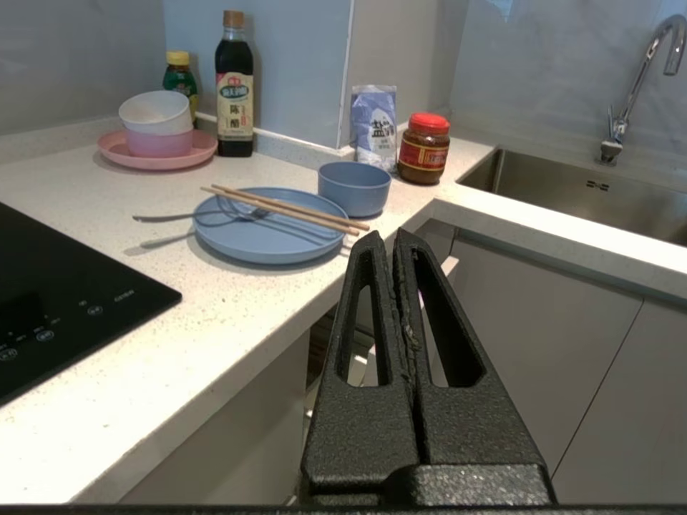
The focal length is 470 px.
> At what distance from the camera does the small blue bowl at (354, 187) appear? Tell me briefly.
The distance from the camera to the small blue bowl at (354, 187) is 67.3 cm.
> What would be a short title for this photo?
Robot gripper at a kitchen counter
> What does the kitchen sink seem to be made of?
The sink seems to be made of stainless steel.
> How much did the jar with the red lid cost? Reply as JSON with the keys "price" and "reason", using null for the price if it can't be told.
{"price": null, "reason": "The photo does not show what the jar cost."}
